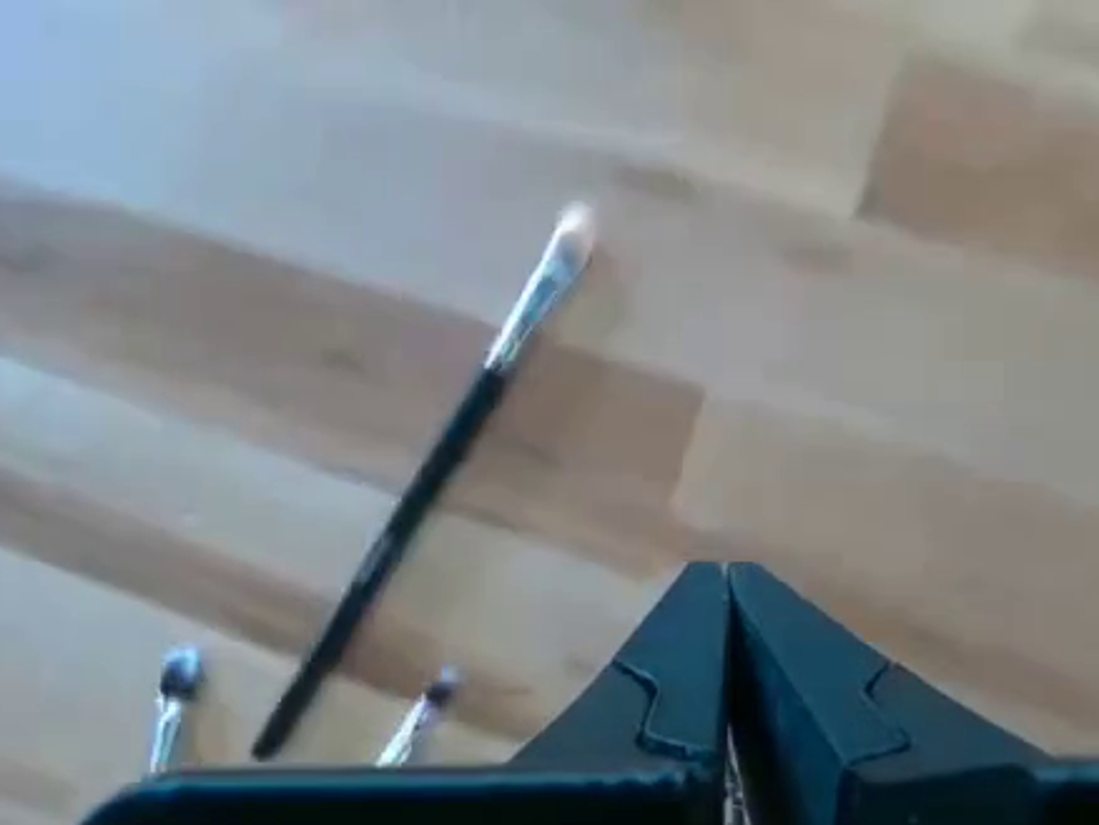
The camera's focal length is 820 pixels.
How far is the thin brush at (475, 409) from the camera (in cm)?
18.6
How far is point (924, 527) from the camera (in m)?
0.169
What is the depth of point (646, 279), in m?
0.178
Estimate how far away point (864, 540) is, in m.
0.170
